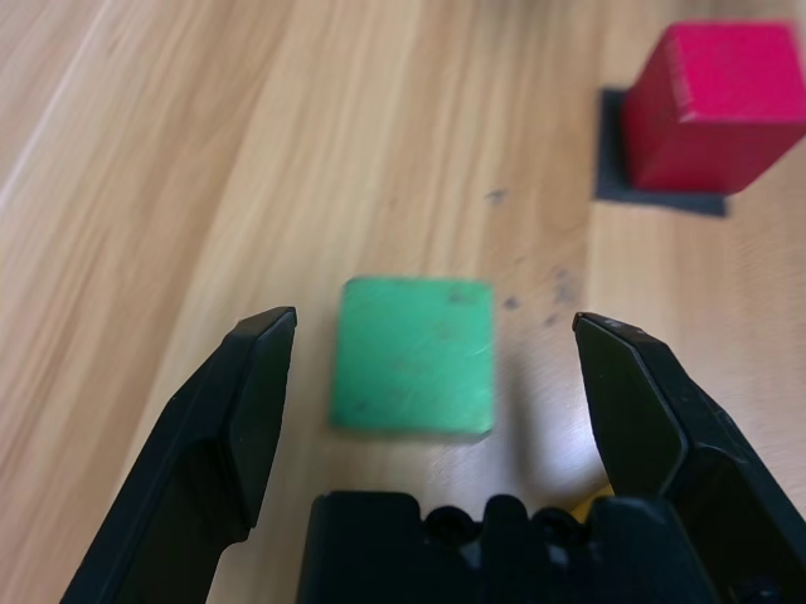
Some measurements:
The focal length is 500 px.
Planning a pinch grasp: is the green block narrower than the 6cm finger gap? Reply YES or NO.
YES.

